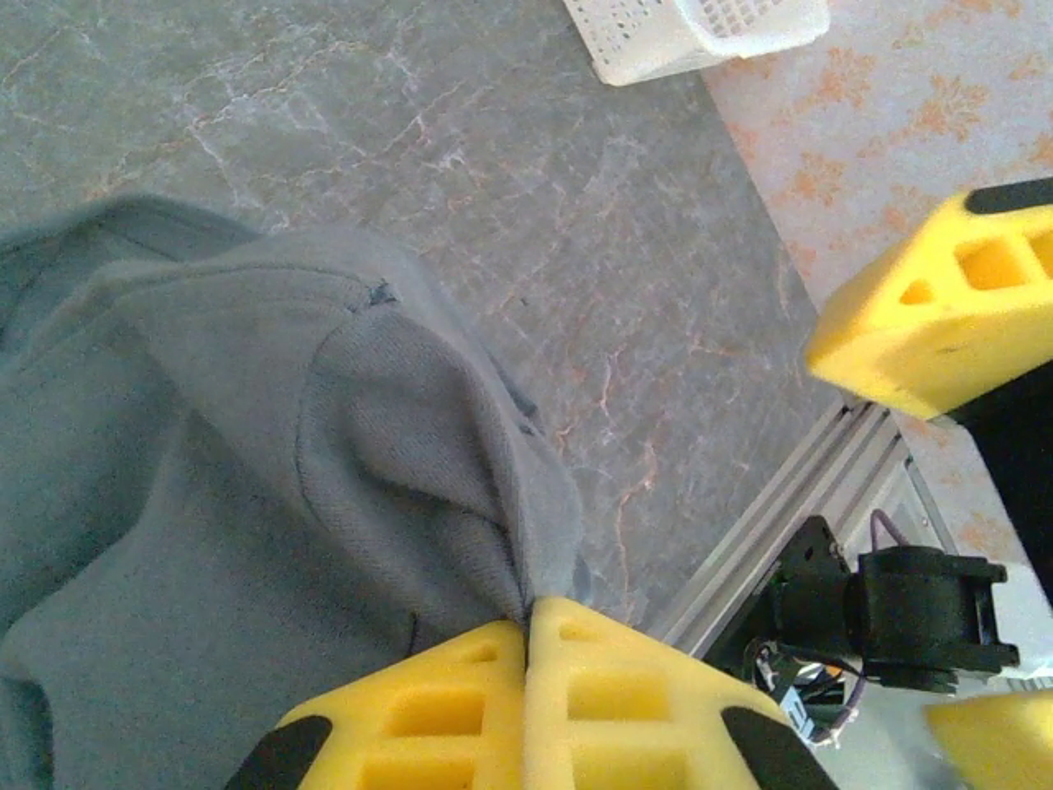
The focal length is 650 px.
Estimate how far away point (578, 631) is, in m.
0.08
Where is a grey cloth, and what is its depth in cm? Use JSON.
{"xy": [392, 506], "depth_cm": 11.7}
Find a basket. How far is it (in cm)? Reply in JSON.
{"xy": [637, 40], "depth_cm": 47.8}
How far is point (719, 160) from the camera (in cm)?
61.7
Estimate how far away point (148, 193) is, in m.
0.30
